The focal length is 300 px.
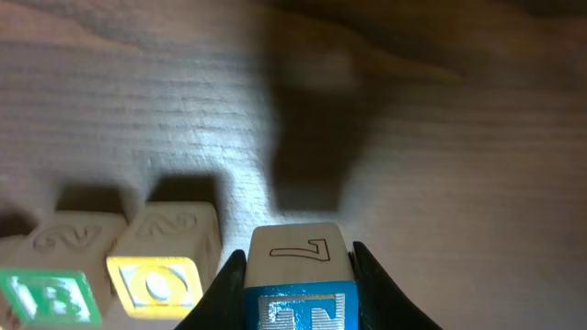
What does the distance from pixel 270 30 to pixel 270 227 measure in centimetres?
6.3

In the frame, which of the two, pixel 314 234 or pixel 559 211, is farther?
pixel 559 211

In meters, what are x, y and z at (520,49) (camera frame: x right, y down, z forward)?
(0.072, -0.037, 0.094)

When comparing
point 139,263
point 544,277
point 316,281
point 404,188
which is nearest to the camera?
point 316,281

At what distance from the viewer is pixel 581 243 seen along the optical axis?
134 millimetres

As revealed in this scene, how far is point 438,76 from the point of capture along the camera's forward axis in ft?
0.321

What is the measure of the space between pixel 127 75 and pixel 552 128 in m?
0.149

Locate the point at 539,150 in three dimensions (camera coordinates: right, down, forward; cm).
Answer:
(9.2, -0.6, 11.1)

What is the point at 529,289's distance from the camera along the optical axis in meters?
0.149

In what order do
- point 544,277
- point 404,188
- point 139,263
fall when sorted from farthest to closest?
point 544,277
point 404,188
point 139,263

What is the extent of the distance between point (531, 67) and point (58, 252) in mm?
174

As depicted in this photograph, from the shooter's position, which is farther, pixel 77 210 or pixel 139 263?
pixel 77 210

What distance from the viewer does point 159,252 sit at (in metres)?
0.101

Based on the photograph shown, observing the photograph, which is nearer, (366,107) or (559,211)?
(366,107)

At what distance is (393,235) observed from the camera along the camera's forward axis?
0.131m

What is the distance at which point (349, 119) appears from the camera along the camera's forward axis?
0.105 meters

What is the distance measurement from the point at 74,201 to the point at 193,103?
70 millimetres

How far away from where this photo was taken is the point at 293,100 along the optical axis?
101 mm

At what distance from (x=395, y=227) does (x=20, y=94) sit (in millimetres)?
148

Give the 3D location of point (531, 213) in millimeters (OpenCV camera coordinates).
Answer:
(101, 21, 126)

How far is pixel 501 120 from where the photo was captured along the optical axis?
0.346ft

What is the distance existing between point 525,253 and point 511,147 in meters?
0.060

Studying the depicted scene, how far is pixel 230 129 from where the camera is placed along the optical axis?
10.7cm
